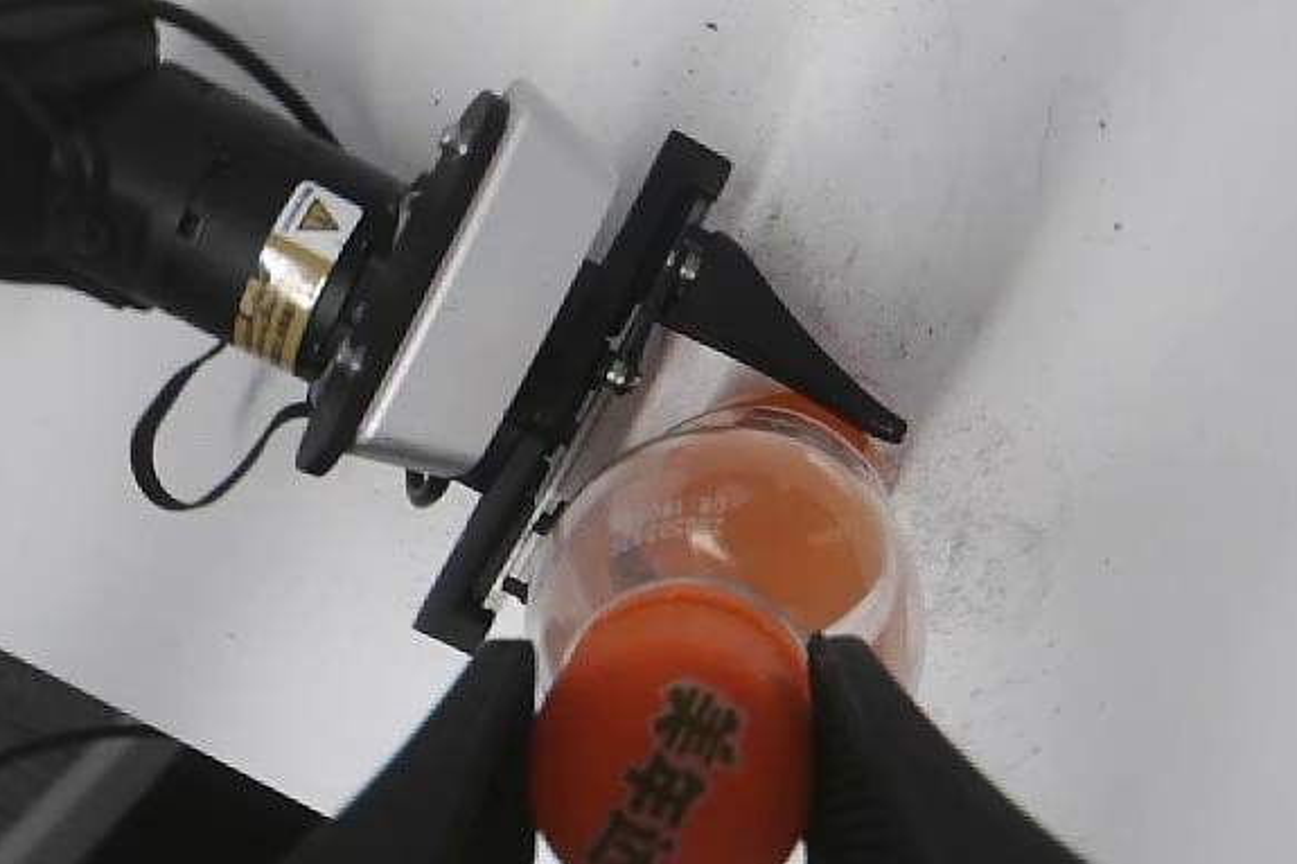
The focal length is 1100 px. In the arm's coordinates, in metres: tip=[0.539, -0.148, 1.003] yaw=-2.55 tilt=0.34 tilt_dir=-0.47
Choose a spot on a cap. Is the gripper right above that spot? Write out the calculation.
Cap: at (673, 725)
Spot straight below the gripper: (675, 728)
Gap right in the image ≈ 0.003 m
Gap up in the image ≈ 0.006 m
Image right, in the arm's axes = (cos(yaw), sin(yaw)) = (cos(-2.55), sin(-2.55)) = (-0.830, -0.558)
Image up, in the arm's axes = (-sin(yaw), cos(yaw)) = (0.558, -0.830)
Move = gap right × image right + gap up × image up = 0.003 × (-0.830, -0.558) + 0.006 × (0.558, -0.830) = (0.001, -0.007) m
Target = tip + move = (0.539, -0.148) + (0.001, -0.007) = (0.540, -0.155) m
Length of the move = √(0.001² + (-0.007)²) = 0.007 m
Lined up (within 0.02 m)? 0.007 < 0.02, so yes
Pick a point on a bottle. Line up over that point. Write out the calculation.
Bottle: at (738, 538)
Spot straight below the gripper: (675, 728)
Gap right in the image ≈ 0.005 m
Gap up in the image ≈ 0.017 m
Image right, in the arm's axes = (cos(yaw), sin(yaw)) = (cos(-2.55), sin(-2.55)) = (-0.830, -0.558)
Image up, in the arm's axes = (-sin(yaw), cos(yaw)) = (0.558, -0.830)
Move = gap right × image right + gap up × image up = 0.005 × (-0.830, -0.558) + 0.017 × (0.558, -0.830) = (0.005, -0.017) m
Target = tip + move = (0.539, -0.148) + (0.005, -0.017) = (0.544, -0.165) m
Length of the move = √(0.005² + (-0.017)²) = 0.018 m
Already lined up (within 0.02 m)? 0.018 < 0.02, so yes
